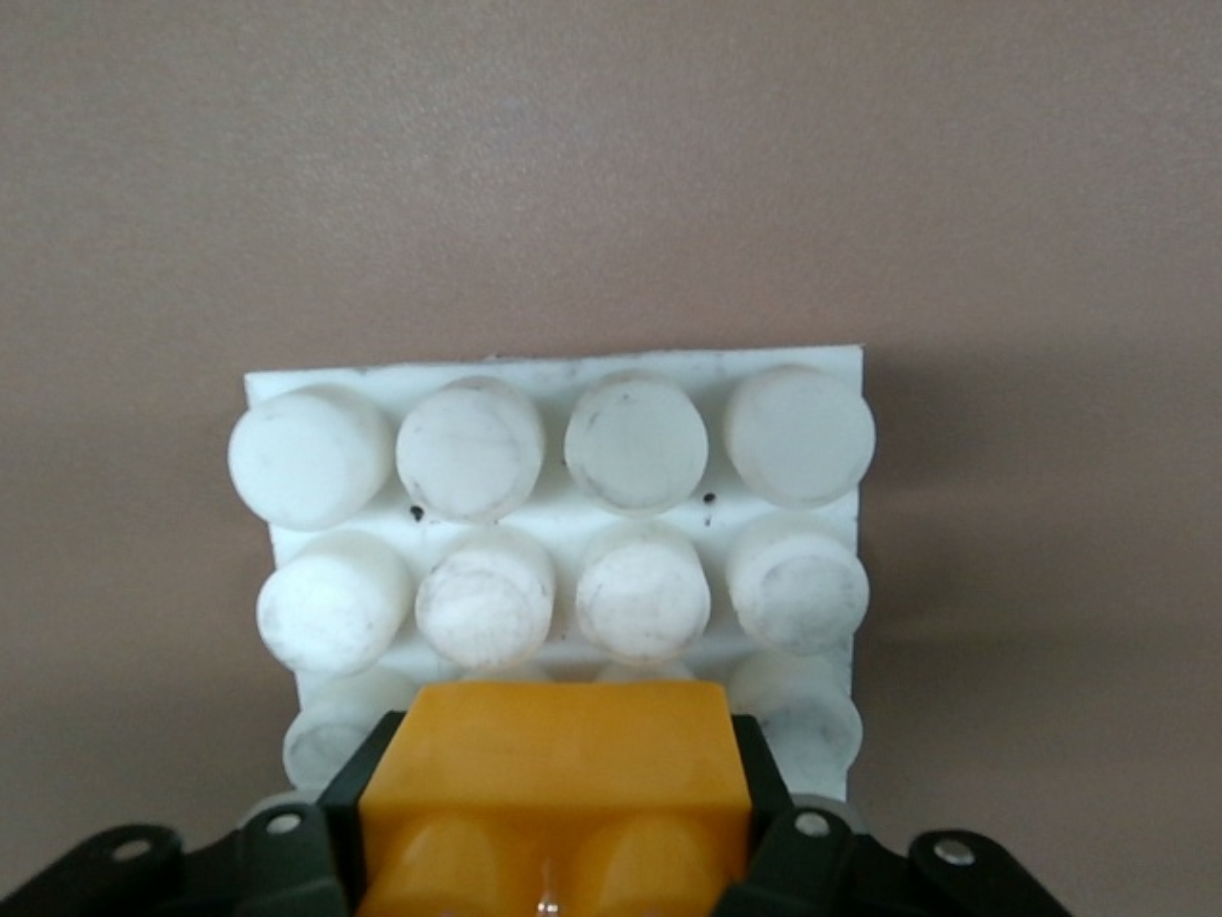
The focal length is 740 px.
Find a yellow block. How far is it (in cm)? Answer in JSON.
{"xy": [575, 801], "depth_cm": 10.8}
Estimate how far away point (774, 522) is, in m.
0.14
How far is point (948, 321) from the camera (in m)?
0.15
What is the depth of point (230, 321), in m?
0.15
